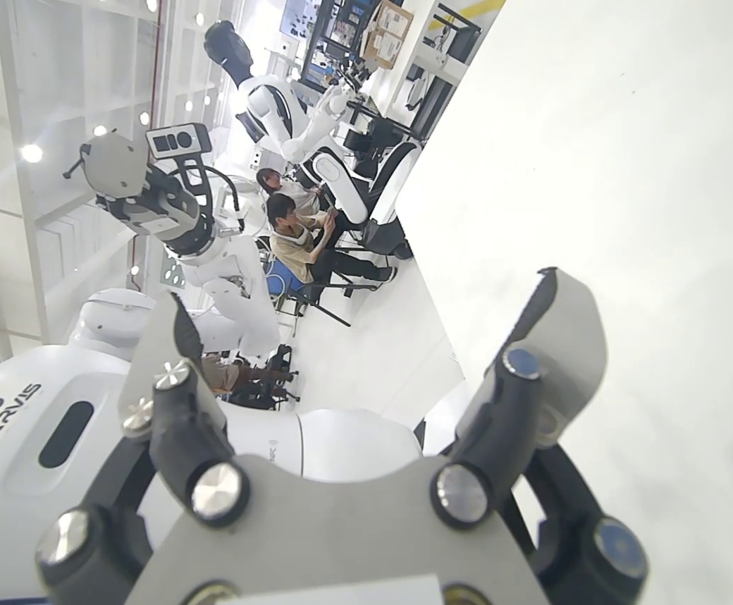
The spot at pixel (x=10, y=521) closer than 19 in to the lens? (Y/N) Y
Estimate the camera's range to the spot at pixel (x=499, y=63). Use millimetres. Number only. 441
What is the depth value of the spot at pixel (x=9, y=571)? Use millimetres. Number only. 272
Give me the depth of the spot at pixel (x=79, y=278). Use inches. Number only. 175.4
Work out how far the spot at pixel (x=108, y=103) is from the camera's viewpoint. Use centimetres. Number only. 392.0
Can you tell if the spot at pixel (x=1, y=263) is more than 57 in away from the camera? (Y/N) Y
